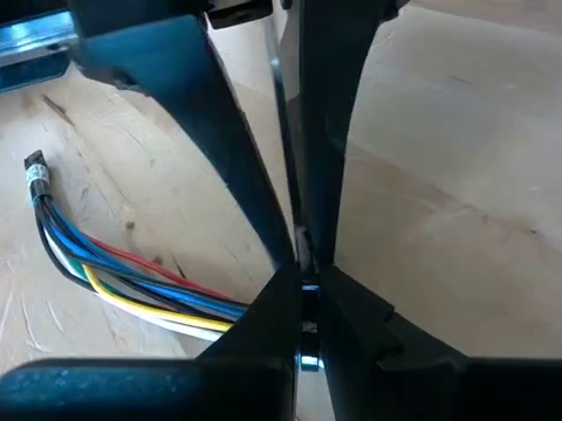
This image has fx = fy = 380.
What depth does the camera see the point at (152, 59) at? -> ~8.2 cm
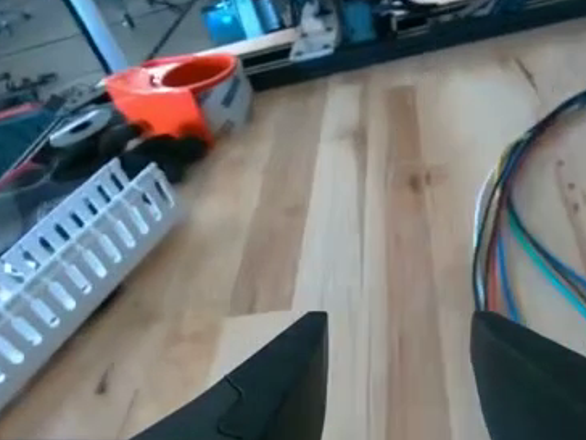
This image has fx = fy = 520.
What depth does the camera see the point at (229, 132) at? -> ~53.1 cm
